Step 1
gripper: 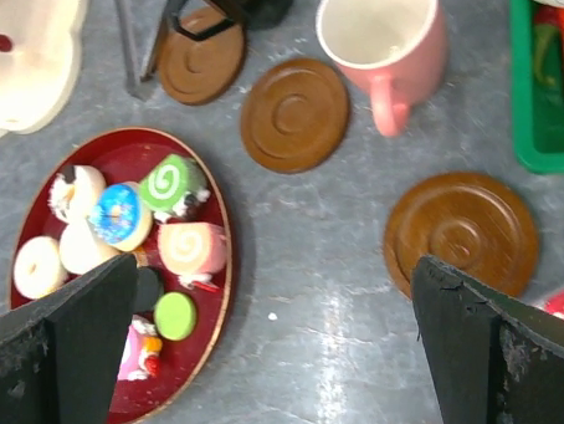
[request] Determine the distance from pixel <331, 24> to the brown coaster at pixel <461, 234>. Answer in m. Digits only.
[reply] 0.182
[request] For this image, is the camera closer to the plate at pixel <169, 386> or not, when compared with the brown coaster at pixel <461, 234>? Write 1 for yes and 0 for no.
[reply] 0
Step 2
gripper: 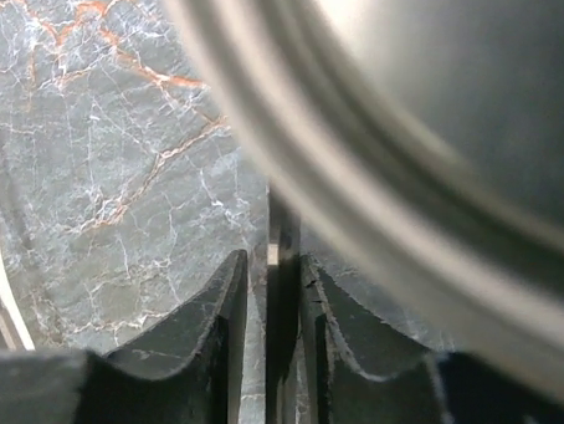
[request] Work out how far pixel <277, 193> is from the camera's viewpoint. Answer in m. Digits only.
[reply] 0.159
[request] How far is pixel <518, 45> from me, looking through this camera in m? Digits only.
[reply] 0.129
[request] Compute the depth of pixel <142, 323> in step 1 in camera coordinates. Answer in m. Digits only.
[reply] 0.457
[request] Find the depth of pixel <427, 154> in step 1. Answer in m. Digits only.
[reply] 0.395
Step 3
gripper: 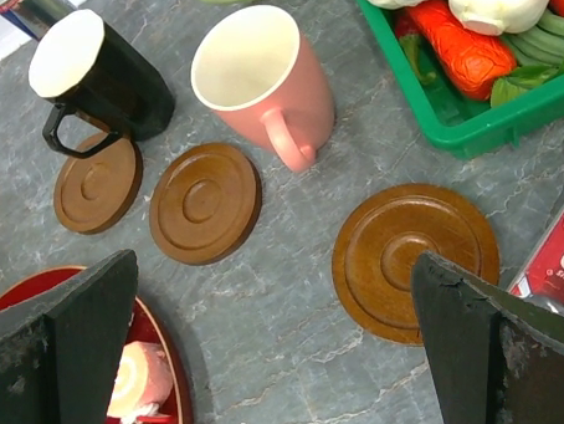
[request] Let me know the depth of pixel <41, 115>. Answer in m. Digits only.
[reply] 0.584
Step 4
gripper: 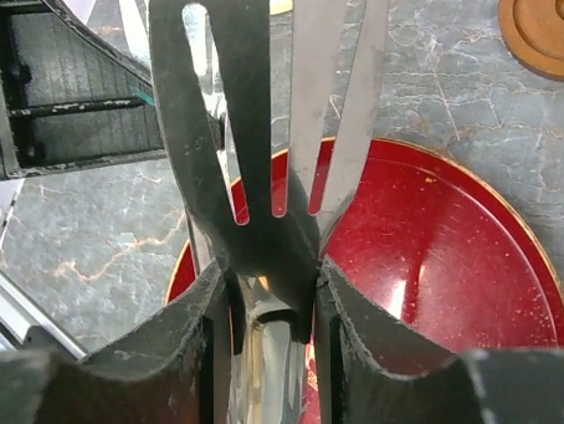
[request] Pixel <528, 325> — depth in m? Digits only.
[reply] 0.292
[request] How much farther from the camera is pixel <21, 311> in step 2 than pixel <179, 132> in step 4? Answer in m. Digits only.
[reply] 0.074
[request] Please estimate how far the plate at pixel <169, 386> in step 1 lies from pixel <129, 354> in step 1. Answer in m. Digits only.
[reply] 0.049
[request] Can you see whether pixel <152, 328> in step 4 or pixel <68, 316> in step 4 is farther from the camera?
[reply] pixel <68, 316> in step 4
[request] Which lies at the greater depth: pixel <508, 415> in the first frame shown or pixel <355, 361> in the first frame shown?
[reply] pixel <355, 361> in the first frame shown
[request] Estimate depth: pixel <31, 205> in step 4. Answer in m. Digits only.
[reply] 0.586
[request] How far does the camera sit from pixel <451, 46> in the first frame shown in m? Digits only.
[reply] 0.403
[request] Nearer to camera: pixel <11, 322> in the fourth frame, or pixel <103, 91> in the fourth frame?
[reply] pixel <103, 91> in the fourth frame
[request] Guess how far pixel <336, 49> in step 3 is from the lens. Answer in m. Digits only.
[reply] 0.423
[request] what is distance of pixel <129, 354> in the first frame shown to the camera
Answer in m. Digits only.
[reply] 0.444
